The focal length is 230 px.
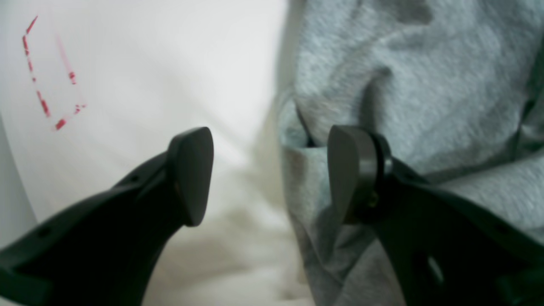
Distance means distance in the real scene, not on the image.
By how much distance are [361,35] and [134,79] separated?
22.5 centimetres

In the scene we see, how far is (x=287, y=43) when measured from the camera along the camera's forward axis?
173 millimetres

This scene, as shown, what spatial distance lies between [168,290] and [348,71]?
0.30 meters

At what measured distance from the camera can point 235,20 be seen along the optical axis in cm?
18.6

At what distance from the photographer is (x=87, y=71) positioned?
0.897 ft

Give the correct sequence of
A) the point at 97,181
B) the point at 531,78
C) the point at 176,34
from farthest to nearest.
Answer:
the point at 97,181, the point at 176,34, the point at 531,78

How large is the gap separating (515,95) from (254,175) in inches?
6.98

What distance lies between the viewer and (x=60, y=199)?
1.135 feet

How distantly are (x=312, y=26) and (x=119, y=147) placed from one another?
0.827 feet

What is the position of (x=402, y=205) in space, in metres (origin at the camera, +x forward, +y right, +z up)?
(0.072, 0.039, -0.016)

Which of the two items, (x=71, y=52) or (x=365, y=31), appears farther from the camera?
(x=71, y=52)

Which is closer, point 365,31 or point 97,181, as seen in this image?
point 365,31

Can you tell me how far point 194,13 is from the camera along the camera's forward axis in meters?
0.20

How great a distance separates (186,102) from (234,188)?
0.09 m

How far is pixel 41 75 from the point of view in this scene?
317mm

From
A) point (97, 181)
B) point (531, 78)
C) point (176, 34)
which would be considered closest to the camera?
point (531, 78)

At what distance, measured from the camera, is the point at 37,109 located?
335mm

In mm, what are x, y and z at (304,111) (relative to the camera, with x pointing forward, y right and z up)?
(164, 20, 31)

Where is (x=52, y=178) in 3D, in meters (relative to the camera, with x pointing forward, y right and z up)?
(0.346, -0.341, -0.035)

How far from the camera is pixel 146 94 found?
23.9 centimetres

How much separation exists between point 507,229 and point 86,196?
41.4 cm

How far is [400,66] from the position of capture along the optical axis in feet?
0.45
